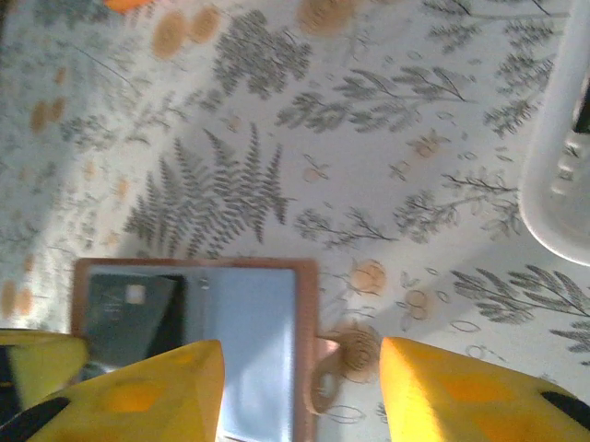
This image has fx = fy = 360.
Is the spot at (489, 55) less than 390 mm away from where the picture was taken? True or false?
true
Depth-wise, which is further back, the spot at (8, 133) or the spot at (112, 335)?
the spot at (8, 133)
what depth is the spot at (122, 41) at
326 mm
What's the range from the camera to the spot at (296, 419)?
191 mm
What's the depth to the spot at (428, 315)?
165 mm
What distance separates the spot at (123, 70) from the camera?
320 mm
